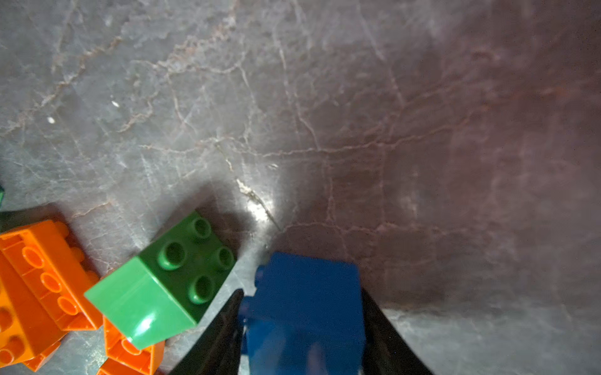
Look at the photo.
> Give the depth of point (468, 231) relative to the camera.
78 mm from the camera.
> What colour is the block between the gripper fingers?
The block between the gripper fingers is blue.
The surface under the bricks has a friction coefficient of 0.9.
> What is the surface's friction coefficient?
It is 0.9.
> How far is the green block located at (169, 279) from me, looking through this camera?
Somewhere near 75 mm.
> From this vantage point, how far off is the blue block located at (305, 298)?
Roughly 77 mm from the viewpoint.
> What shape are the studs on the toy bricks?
The studs are round, like short cylinders.
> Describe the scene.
A gripper's dark fingers are around a blue block at the bottom of the view. Green and orange toy bricks lie to the left on a grey-brown surface with pale, crack-like veins. Much of the surface is empty.
